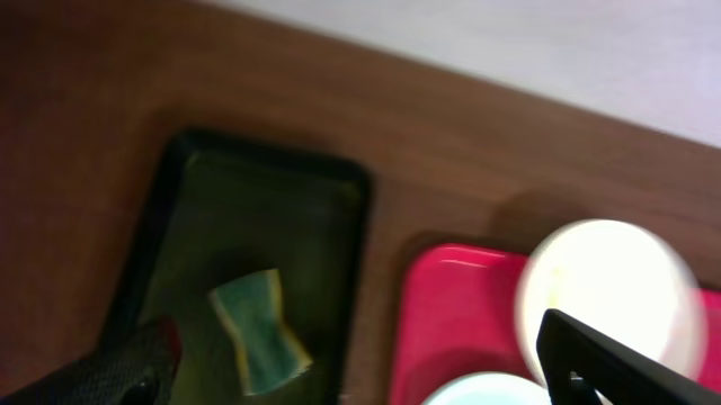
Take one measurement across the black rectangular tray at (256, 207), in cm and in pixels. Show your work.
Actual span ~ 19.5 cm
Opposite edges: (130, 254), (353, 302)
Span in the image = sqrt((353 - 130)**2 + (302 - 254)**2) = 228 px
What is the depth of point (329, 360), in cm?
32.7
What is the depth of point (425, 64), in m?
0.429
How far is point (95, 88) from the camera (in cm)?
36.3
